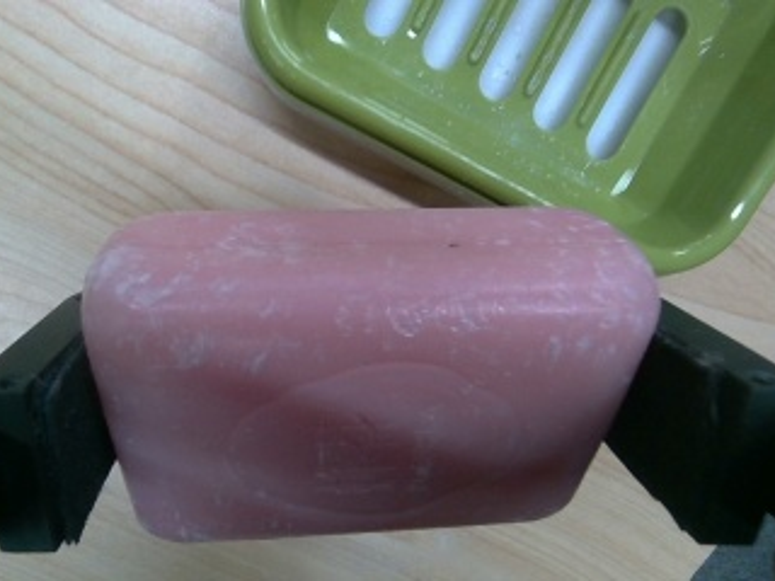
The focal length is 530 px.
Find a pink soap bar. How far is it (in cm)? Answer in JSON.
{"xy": [364, 366], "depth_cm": 6.3}
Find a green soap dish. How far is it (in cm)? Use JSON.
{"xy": [623, 110], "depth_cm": 14.4}
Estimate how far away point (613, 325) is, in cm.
6.4
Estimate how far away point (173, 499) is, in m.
0.076
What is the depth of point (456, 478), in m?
0.075
